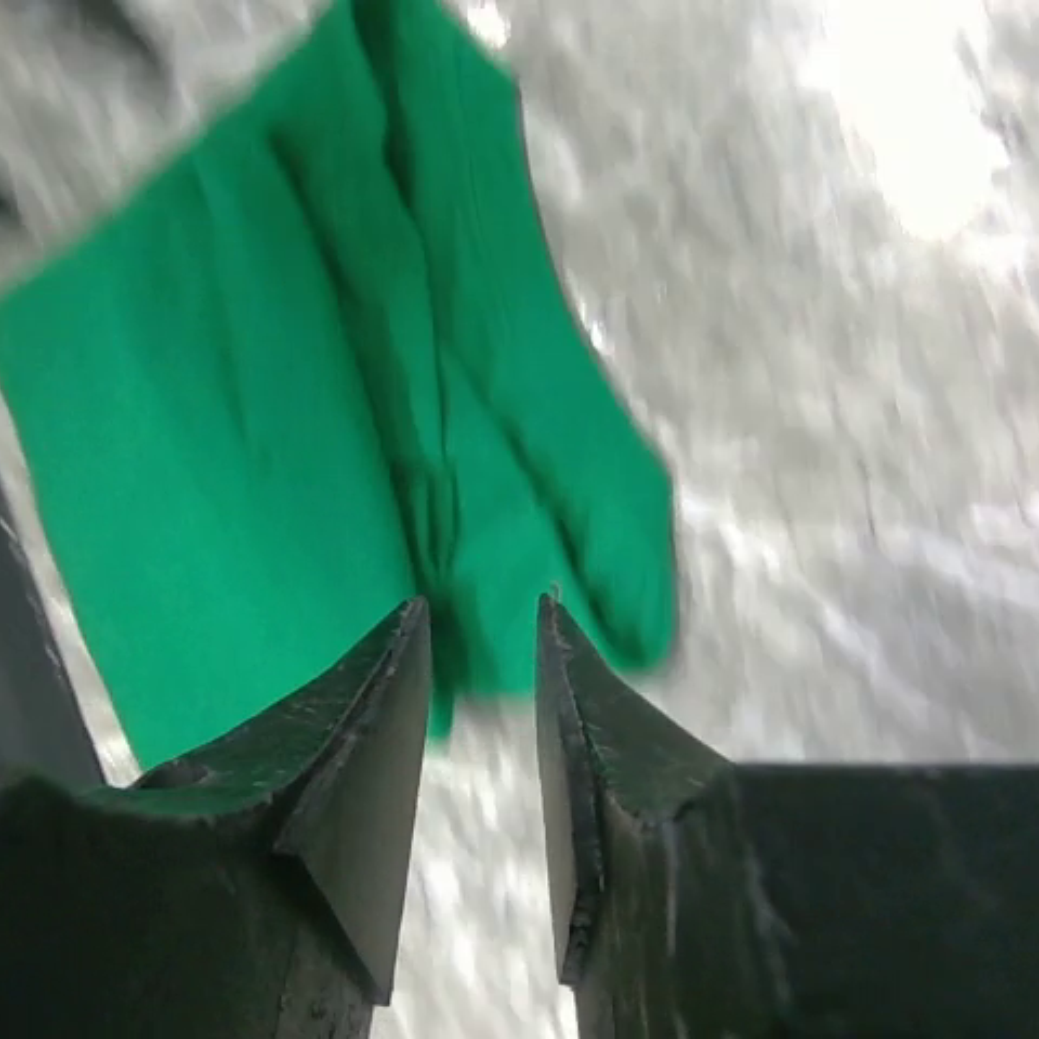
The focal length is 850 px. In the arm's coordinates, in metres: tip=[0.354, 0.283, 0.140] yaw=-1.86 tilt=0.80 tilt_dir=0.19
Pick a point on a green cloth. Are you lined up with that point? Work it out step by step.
Green cloth: at (308, 395)
Where the gripper would land if lowered straight down: (671, 506)
Gap right in the picture ≈ -0.116 m
Gap up in the picture ≈ 0.033 m
Picture right, in the arm's axes = (cos(yaw), sin(yaw)) = (cos(-1.86), sin(-1.86)) = (-0.285, -0.958)
Picture up, in the arm's axes = (-sin(yaw), cos(yaw)) = (0.958, -0.285)
Move = gap right × picture right + gap up × picture up = -0.116 × (-0.285, -0.958) + 0.033 × (0.958, -0.285) = (0.065, 0.102) m
New position = tip + move = (0.354, 0.283) + (0.065, 0.102) = (0.419, 0.385) m
Distance to move = √(0.065² + 0.102²) = 0.121 m
Lined up (within 0.02 m)? 0.121 ≥ 0.02, so no
